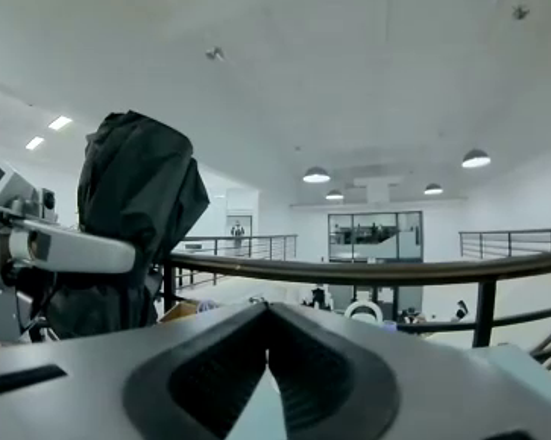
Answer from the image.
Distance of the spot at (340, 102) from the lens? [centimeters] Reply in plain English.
The camera is separated from the spot at (340, 102) by 371.9 cm.
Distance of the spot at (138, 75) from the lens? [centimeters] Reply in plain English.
The camera is separated from the spot at (138, 75) by 222.8 cm.
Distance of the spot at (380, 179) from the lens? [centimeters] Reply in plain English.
The camera is separated from the spot at (380, 179) by 596.9 cm.
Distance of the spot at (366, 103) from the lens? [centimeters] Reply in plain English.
The camera is separated from the spot at (366, 103) by 370.0 cm.
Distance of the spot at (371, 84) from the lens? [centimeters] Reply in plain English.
The camera is separated from the spot at (371, 84) by 318.8 cm.
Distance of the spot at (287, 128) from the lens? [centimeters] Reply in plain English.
The camera is separated from the spot at (287, 128) by 463.0 cm.
